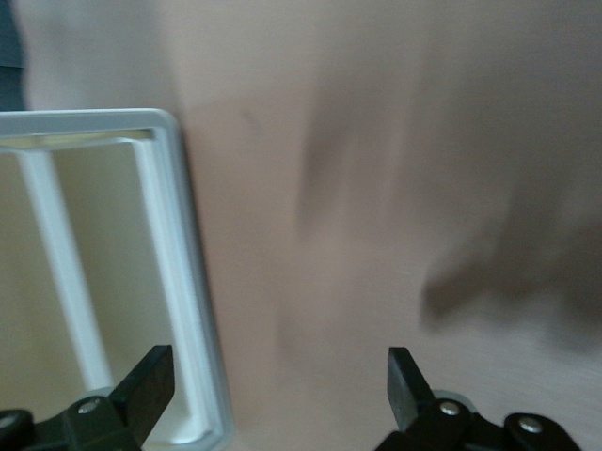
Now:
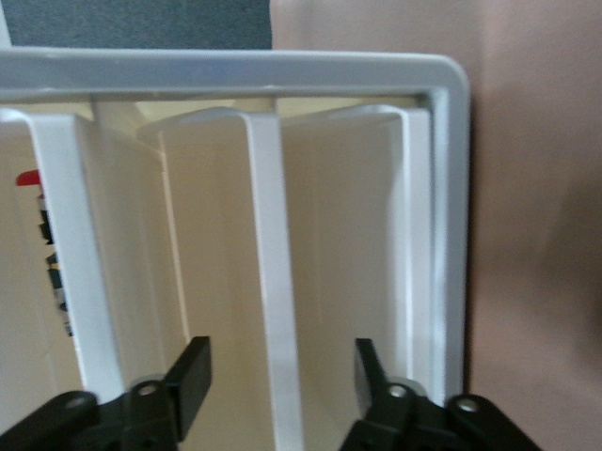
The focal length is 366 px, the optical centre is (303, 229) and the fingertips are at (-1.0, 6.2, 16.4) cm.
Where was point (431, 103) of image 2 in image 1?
[154, 134]
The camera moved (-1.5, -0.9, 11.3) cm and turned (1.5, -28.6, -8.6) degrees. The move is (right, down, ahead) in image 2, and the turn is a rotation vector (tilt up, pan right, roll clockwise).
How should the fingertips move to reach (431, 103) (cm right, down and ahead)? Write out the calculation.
In image 1: (154, 134)
Lens distortion: small
With the camera's turn undone = (154, 134) rotated by (-1.5, 28.6, 8.6) degrees = (358, 143)
Parallax in x = 358 - 431 = -73 px
Pixels from centre = 358 - 303 = 55 px
Depth = (focal length * move right - pixels from centre * move ahead) / parallax = (366 * (-1.5) - 55 * 11.3) / (-73) = (-549 - 621.5) / (-73) = -1170.5 / (-73) = 16.0 cm
Right of the camera = (x - centre x) * depth / focal length = (431 - 303) * 16.0 / 366 = 5.6 cm
Down from the camera = (y - centre y) * depth / focal length = (103 - 229) * 16.0 / 366 = -5.5 cm
Offset = (right, down, depth) - fingertips = (5.6, -5.5, 16.0) - (-1.0, 6.2, 16.4) = (6.6, -11.7, -0.4) cm
Would closing now pinch that exact spot? no
